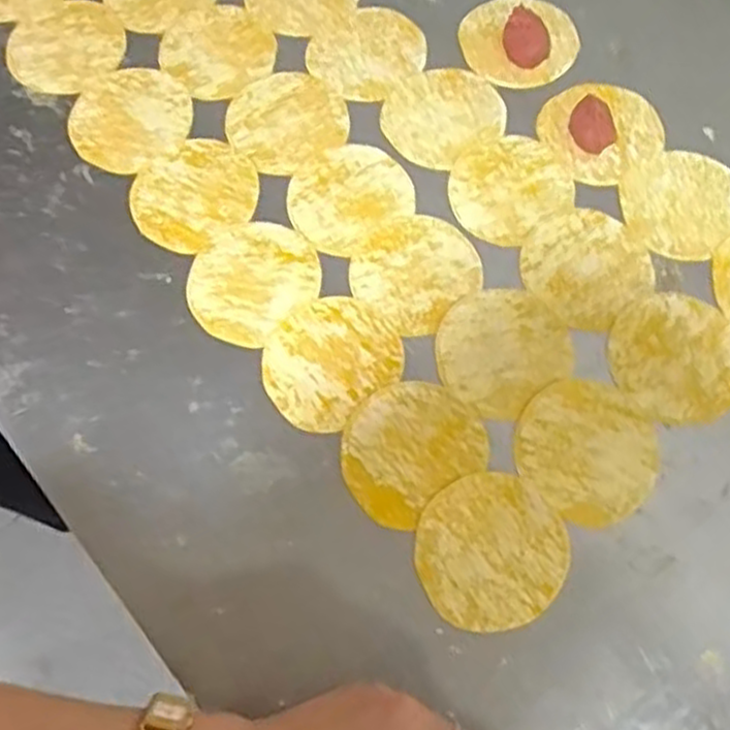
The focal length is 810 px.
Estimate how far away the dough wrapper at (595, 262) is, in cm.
51.6
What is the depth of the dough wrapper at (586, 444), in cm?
47.2
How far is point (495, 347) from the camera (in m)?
0.495
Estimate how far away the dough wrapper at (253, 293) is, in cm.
51.6
